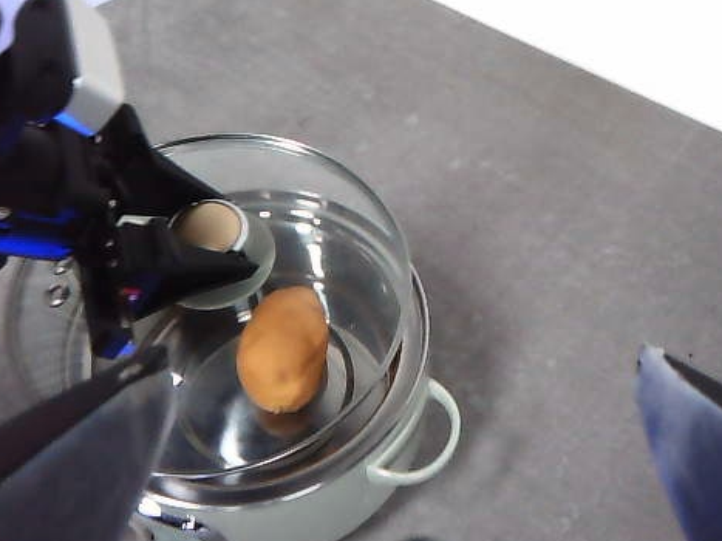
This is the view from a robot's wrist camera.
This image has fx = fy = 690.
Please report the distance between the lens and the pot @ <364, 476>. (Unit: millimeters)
424 millimeters, roughly.
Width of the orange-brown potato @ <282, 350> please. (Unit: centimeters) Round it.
About 6 centimeters.
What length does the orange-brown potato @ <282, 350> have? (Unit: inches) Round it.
close to 3 inches
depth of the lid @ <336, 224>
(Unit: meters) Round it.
0.51 meters.
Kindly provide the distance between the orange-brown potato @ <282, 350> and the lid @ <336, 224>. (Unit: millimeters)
About 99 millimeters, straight-line.
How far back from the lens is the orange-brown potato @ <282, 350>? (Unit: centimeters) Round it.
Estimated at 48 centimeters.
